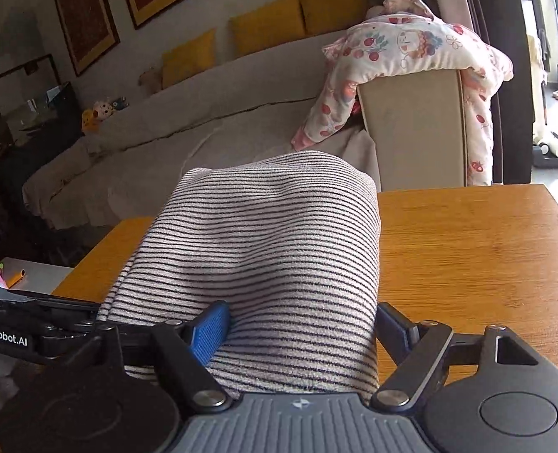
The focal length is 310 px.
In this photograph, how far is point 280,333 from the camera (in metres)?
0.129

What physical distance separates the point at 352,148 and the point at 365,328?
0.647 meters

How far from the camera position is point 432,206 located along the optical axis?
25.7cm

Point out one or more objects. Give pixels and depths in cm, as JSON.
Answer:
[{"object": "tabletop", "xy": [484, 252], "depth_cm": 19.1}]

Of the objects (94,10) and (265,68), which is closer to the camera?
(265,68)

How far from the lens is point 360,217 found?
0.171 metres

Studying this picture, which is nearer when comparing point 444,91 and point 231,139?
point 444,91

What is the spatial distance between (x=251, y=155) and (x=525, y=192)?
74.1 cm

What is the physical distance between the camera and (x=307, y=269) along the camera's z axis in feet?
0.478

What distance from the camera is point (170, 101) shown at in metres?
1.649

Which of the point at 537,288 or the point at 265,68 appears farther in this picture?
the point at 265,68

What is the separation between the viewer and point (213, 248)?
178 mm

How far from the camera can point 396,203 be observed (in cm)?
28.0

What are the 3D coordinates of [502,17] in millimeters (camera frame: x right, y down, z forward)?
(762, -752, 682)

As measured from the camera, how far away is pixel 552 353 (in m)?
0.109

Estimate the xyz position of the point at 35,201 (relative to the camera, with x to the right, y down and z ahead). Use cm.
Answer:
(-177.8, -19.1, 174.1)

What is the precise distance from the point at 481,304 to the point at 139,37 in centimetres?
228.6

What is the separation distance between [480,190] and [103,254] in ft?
1.567
